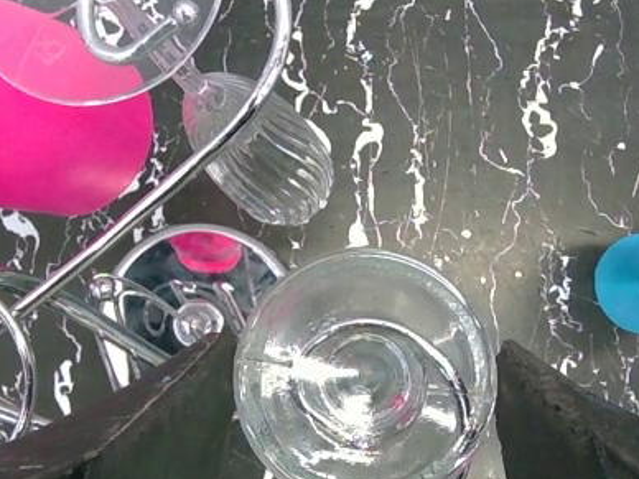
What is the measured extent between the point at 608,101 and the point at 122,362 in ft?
1.31

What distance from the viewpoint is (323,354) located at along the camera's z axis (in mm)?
131

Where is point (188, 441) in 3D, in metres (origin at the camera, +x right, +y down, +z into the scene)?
(-0.023, 0.036, 0.115)

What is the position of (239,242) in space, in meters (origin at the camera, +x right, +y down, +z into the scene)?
(-0.055, 0.003, 0.456)

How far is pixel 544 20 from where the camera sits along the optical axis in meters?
0.48

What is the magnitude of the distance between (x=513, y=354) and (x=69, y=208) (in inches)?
8.20

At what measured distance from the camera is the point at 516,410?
122 mm

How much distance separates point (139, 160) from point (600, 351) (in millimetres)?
351

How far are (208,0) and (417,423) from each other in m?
0.10

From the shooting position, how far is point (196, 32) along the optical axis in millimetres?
146

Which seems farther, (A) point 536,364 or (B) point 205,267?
(B) point 205,267

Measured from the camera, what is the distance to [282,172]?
11.82 inches

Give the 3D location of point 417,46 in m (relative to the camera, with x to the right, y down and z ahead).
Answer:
(0.074, -0.144, 0.485)

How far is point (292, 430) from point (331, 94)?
0.38 m

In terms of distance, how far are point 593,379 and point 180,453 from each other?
1.374ft

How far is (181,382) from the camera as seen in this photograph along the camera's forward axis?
114 mm

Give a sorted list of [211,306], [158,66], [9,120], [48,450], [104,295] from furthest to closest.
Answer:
[211,306], [104,295], [9,120], [158,66], [48,450]

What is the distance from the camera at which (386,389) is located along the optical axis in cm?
13.0

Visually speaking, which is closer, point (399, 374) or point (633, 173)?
point (399, 374)

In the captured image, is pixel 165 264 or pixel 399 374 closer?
pixel 399 374

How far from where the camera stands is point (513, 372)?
0.13m

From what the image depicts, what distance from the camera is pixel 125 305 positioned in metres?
0.45

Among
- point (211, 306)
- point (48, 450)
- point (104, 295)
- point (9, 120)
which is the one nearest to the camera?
point (48, 450)
